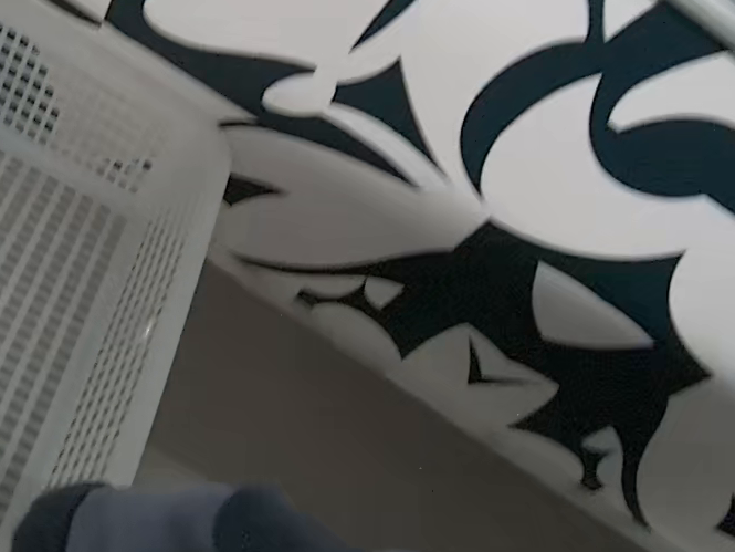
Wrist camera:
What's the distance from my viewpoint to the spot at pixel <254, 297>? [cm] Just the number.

68.4

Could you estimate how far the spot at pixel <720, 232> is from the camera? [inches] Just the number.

22.0

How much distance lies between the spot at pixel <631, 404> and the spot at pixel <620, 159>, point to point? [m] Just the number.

0.254

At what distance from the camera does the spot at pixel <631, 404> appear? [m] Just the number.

0.707

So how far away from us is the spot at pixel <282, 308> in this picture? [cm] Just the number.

70.0

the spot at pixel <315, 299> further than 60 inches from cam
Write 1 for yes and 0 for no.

0

